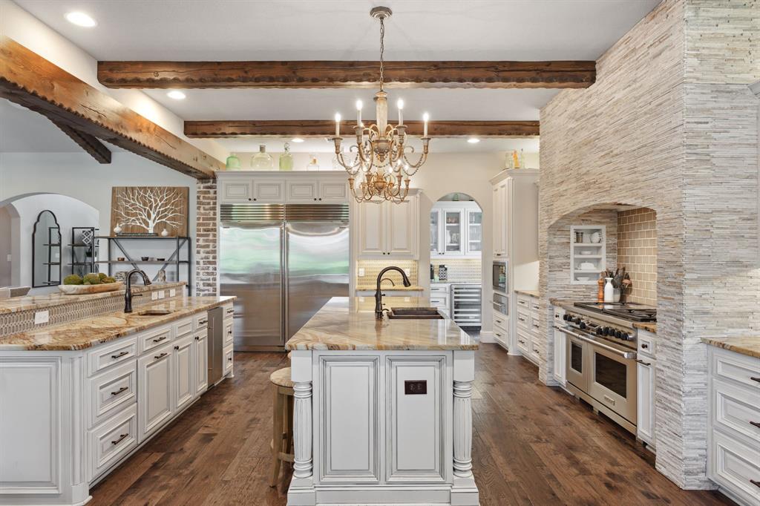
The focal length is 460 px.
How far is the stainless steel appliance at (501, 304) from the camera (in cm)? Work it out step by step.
Opposite edges: (494, 291), (507, 315)
Physical size ~ 38.5 cm
Size in pixels = sqrt((507 - 494)**2 + (315 - 291)**2) = 27 px
Depth = focal length * physical size / size in pixels = 460 * 38.5 / 27 = 655.9 cm
